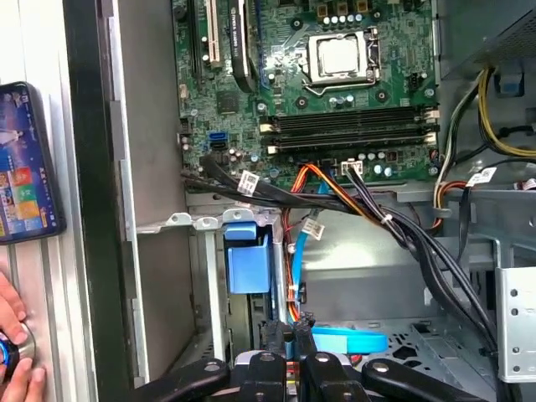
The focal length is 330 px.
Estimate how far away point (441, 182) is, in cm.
29.4
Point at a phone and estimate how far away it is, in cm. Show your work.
Location: (30, 208)
Edge pixels: (32, 87), (32, 239)
Size in pixels = 239 − 87 = 152 px
Actual size ≈ 16.2 cm
Depth = focal length × actual size ÷ size in pixels = 330 × 16.2 ÷ 152 = 35.2 cm
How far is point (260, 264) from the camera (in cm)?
18.5
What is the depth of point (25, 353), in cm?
36.1
